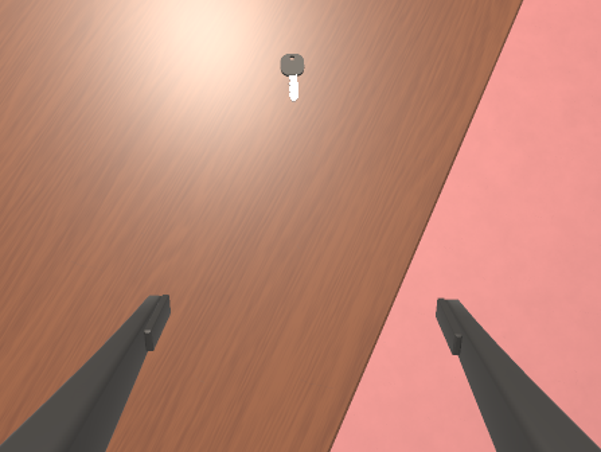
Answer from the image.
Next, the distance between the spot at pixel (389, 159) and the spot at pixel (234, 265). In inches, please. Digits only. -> 5.6
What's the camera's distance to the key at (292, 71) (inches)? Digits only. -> 15.7
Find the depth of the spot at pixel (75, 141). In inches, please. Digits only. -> 15.2
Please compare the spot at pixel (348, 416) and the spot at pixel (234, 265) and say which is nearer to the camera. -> spot at pixel (234, 265)
